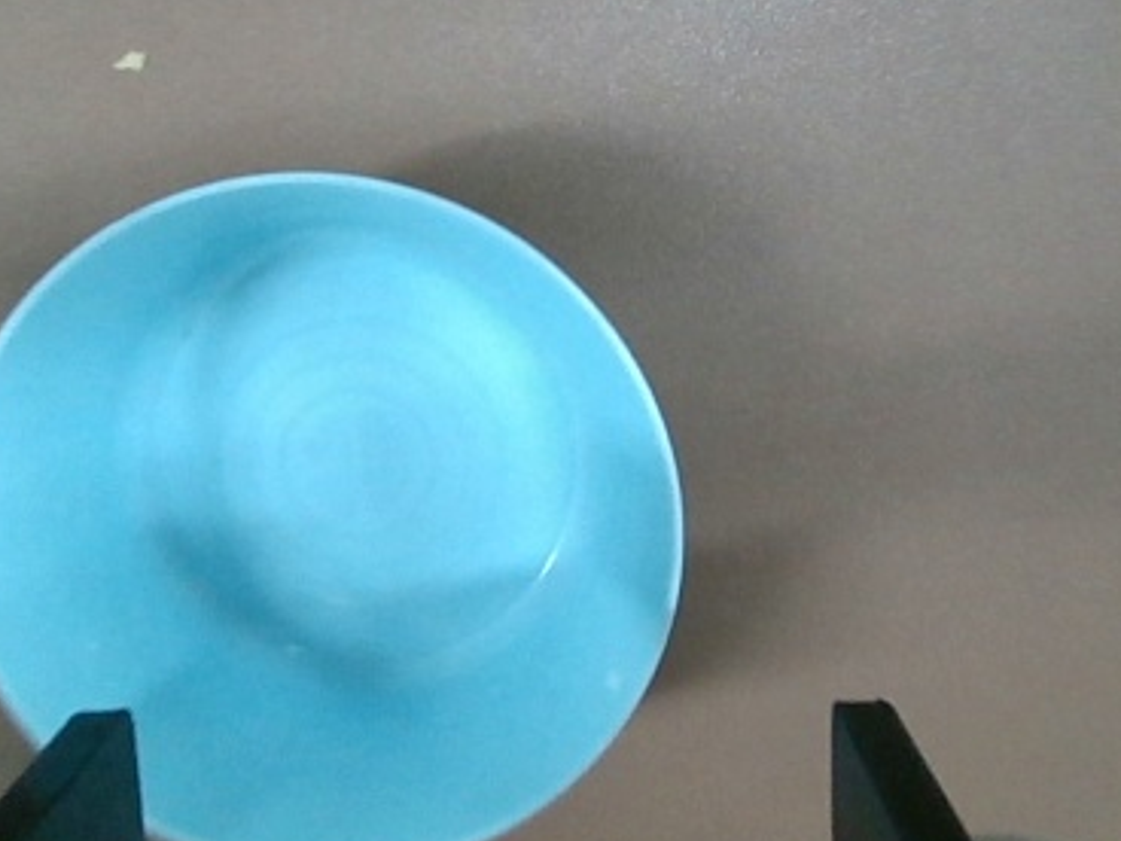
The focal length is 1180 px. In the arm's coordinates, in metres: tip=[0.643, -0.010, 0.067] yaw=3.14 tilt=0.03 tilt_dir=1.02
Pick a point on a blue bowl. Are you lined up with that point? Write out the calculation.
Blue bowl: at (315, 519)
Spot straight below the gripper: (514, 543)
Error right in the image ≈ -0.040 m
Error up in the image ≈ 0.006 m
Image right, in the arm's axes = (cos(yaw), sin(yaw)) = (cos(3.14), sin(3.14)) = (-1.000, 0.002)
Image up, in the arm's axes = (-sin(yaw), cos(yaw)) = (-0.002, -1.000)
Move = error right × image right + error up × image up = -0.040 × (-1.000, 0.002) + 0.006 × (-0.002, -1.000) = (0.040, -0.006) m
Target = tip + move = (0.643, -0.010) + (0.040, -0.006) = (0.683, -0.016) m
Length of the move = √(0.040² + (-0.006)²) = 0.040 m
Lined up (within 0.02 m)? 0.040 ≥ 0.02, so no
